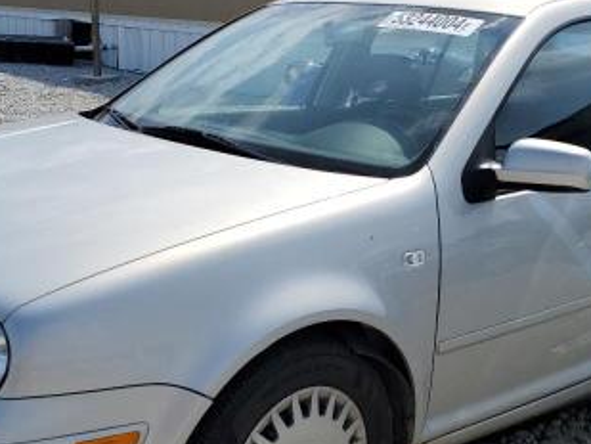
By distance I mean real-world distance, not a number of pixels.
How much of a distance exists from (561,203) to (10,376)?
6.04ft

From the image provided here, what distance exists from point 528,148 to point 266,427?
3.64ft

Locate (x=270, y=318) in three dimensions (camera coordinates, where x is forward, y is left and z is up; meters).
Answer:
(2.44, 0.06, -0.24)

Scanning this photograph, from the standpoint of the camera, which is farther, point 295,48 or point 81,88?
point 81,88

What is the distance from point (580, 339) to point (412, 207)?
3.23 feet

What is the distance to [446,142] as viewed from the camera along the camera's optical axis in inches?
117

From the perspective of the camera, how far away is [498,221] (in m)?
3.00

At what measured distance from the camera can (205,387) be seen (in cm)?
233

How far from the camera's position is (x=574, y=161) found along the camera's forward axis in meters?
2.86

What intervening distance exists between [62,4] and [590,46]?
20.2 meters

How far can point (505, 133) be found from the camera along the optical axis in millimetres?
3138

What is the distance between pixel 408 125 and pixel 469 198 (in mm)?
311

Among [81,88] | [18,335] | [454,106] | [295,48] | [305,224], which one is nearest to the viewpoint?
[18,335]

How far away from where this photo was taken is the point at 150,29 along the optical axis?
19743 millimetres

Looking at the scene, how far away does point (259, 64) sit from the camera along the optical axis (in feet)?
11.9

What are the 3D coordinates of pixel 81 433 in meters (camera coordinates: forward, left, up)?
(2.21, 0.48, -0.47)

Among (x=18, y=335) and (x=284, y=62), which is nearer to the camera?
(x=18, y=335)

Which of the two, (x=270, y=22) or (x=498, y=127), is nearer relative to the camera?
(x=498, y=127)

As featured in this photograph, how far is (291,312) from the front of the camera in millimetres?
2477

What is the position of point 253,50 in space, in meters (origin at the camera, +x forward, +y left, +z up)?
(3.76, 0.16, 0.64)

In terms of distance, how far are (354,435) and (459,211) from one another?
0.72 m

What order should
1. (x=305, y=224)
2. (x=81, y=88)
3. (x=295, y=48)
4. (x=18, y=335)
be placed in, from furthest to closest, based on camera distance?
(x=81, y=88), (x=295, y=48), (x=305, y=224), (x=18, y=335)

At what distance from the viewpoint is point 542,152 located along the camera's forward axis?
9.46 feet
